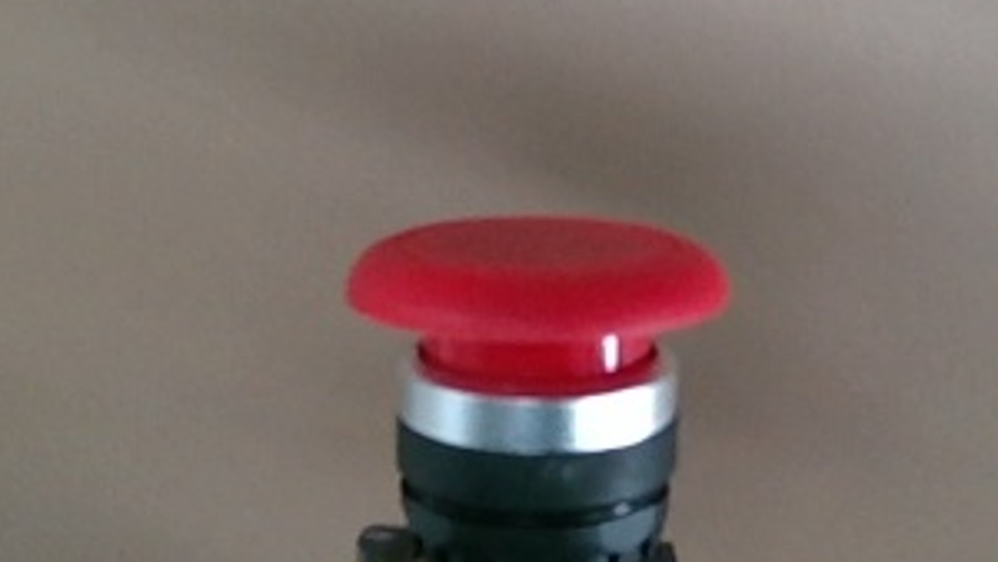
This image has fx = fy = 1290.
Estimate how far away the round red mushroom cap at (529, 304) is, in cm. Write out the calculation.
Physical size ~ 3.9 cm
Endpoints: (350, 304), (723, 304)
Size in the image = 723 - 350 = 373 px
Distance from the camera = focal length * physical size / size in the image = 1290 * 3.9 / 373 = 13.5 cm
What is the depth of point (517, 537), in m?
0.13
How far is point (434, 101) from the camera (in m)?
0.33
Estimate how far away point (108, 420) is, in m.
0.35
